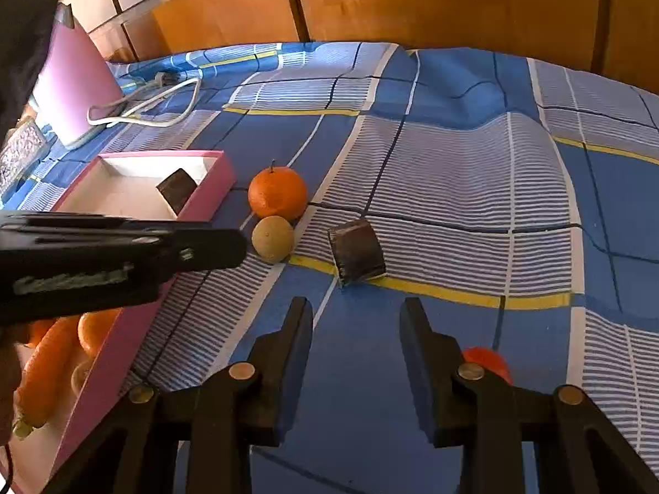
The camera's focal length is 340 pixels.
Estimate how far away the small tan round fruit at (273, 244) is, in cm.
19.8
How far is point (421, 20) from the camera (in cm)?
35.3
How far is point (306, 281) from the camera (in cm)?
19.0
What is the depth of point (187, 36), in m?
0.453
